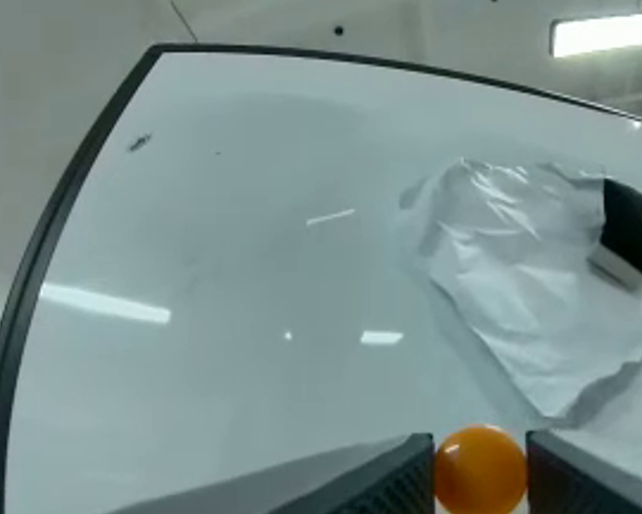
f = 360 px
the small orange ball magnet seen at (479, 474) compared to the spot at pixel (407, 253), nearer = the small orange ball magnet seen at (479, 474)
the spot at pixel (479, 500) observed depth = 10.1 cm
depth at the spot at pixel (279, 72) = 39.9 cm
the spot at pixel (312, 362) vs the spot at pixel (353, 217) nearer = the spot at pixel (312, 362)
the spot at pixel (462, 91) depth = 42.6 cm
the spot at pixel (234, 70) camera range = 39.7 cm
